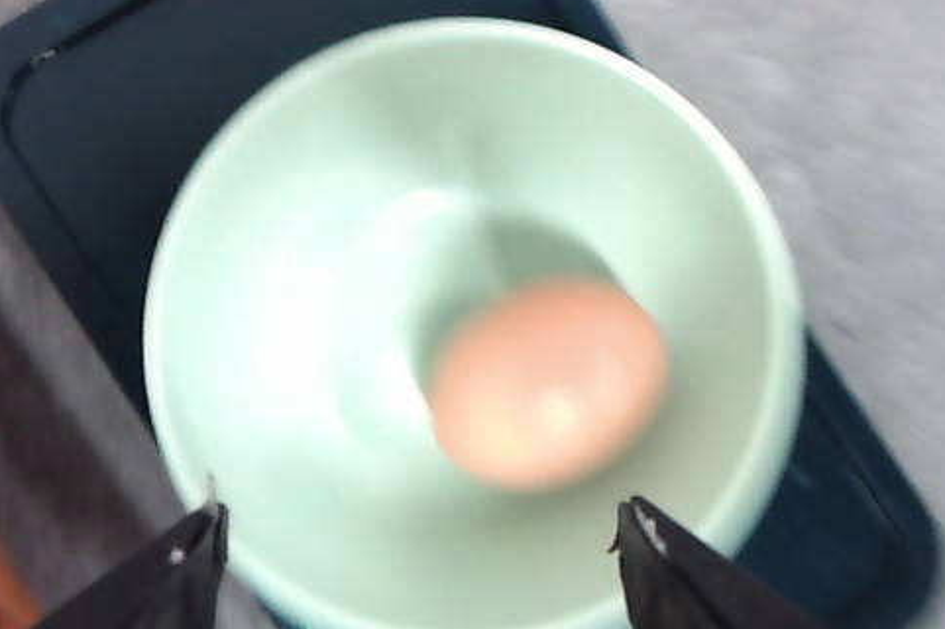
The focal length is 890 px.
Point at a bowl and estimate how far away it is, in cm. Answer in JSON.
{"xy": [309, 315], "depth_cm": 23.4}
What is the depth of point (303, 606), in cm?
19.0
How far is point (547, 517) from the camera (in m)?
0.223
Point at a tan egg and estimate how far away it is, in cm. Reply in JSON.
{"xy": [549, 384], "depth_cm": 22.6}
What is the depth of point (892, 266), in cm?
25.7
